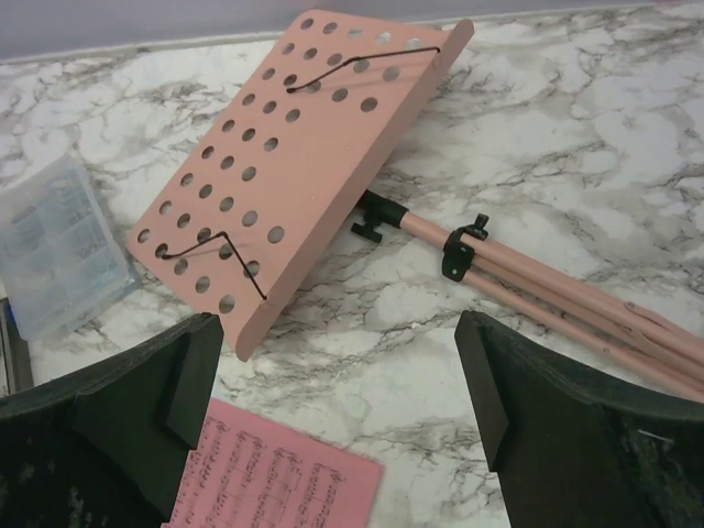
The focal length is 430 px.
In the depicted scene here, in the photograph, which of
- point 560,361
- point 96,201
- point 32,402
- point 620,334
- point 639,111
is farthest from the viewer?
point 96,201

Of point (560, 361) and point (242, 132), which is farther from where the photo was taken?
point (242, 132)

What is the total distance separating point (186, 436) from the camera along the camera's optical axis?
4.75 inches

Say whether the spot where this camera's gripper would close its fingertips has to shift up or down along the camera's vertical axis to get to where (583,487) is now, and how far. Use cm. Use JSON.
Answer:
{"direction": "down", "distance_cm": 1.8}

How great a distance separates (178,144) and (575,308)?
51.2 cm

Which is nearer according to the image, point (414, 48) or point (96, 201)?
point (414, 48)

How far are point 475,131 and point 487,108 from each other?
0.035 metres

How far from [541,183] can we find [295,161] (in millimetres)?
270

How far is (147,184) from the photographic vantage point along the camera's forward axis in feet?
1.830

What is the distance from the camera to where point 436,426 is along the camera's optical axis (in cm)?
41.3

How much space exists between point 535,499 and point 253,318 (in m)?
0.315

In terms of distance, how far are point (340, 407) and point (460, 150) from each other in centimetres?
31.5

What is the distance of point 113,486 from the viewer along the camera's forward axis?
0.086 m

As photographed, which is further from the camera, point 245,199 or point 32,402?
point 245,199

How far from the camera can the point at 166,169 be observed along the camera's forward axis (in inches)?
22.06

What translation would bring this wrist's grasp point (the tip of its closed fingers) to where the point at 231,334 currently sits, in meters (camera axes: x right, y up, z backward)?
(-0.114, -0.046, -0.268)

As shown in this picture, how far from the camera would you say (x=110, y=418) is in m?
0.085

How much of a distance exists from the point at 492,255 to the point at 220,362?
30.6 centimetres

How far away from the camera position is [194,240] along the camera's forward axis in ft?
1.589

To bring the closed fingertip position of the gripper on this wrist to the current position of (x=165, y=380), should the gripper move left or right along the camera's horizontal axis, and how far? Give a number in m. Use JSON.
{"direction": "left", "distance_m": 0.042}

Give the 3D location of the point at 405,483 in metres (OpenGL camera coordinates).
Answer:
(0.047, -0.203, -0.403)

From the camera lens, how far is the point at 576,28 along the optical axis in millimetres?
520

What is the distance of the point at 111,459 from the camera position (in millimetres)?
85

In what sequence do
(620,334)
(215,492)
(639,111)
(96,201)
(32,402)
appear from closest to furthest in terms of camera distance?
(32,402)
(620,334)
(215,492)
(639,111)
(96,201)

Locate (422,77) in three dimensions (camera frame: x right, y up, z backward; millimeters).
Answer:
(67, 187, -423)

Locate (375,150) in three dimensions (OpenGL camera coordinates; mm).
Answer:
(19, 111, -411)

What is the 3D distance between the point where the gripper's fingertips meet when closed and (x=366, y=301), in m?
0.314
